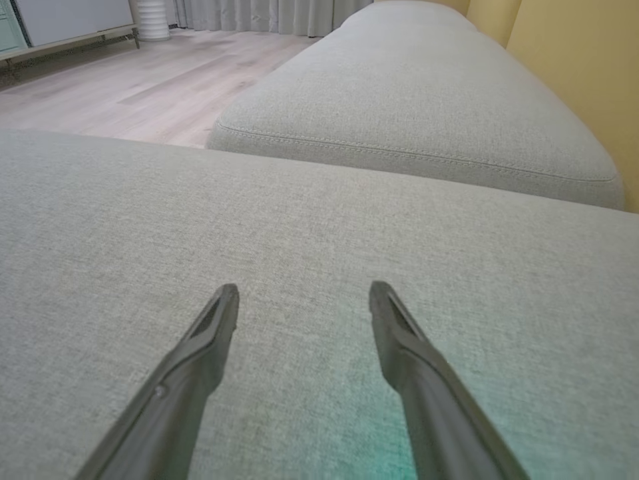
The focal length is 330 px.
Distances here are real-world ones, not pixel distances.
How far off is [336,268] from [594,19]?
816 mm

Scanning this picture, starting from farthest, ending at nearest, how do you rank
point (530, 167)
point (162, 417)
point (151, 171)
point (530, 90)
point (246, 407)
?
point (530, 90)
point (530, 167)
point (151, 171)
point (246, 407)
point (162, 417)

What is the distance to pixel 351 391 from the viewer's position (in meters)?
0.111

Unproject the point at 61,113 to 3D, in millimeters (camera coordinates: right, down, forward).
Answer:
(-1142, -563, 1401)

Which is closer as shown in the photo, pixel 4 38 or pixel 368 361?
pixel 368 361

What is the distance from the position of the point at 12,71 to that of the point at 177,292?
2.584 metres

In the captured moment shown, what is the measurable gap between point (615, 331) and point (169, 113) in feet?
5.324

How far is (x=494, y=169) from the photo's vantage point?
0.397 metres

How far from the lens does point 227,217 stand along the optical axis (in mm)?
190

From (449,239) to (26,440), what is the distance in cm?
20.4

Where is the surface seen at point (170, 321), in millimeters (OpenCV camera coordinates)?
(-60, 33, 127)

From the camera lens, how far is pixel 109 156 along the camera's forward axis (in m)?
0.260

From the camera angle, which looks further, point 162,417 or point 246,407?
point 246,407

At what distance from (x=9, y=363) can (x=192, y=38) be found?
3.524m

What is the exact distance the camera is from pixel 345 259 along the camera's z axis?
16.7 cm

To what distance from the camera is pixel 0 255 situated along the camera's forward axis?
150mm

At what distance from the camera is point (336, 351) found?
123 mm

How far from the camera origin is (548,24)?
2.827 ft

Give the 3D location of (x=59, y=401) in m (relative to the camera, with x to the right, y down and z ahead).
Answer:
(-0.087, 0.054, 0.099)

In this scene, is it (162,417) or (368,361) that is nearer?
(162,417)

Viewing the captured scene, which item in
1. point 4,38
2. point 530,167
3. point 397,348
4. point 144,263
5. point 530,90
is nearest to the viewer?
point 397,348

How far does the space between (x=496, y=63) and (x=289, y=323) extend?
30.41 inches

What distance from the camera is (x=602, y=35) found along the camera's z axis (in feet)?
1.963
